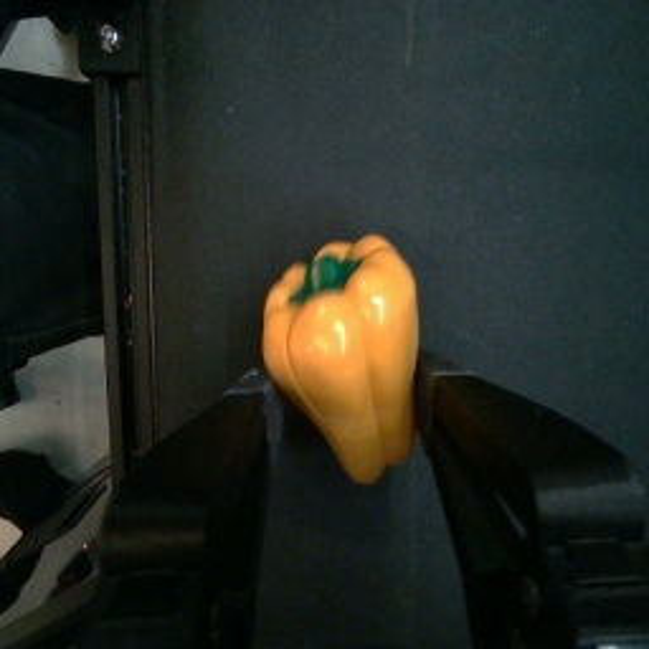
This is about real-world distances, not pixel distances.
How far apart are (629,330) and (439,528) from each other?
0.10 m

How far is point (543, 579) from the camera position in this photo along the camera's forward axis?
70 millimetres

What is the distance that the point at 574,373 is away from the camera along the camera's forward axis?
6.42 inches

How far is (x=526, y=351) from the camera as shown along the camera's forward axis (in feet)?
0.53

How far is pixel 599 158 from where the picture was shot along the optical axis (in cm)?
15.7

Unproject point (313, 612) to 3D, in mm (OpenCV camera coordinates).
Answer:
(-6, 92, 168)

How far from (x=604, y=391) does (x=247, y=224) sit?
0.509 feet

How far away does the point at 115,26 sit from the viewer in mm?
141

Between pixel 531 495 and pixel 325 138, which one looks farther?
pixel 325 138

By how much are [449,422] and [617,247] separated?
108 mm

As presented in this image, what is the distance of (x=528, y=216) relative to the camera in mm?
158

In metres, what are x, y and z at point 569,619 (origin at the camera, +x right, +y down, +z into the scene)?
(0.039, 0.036, 0.063)

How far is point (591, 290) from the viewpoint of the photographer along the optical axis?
0.16 meters

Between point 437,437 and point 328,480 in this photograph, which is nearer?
point 437,437

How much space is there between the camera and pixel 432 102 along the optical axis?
0.505 feet

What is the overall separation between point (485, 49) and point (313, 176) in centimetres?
7.6

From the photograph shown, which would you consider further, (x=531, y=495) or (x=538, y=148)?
(x=538, y=148)
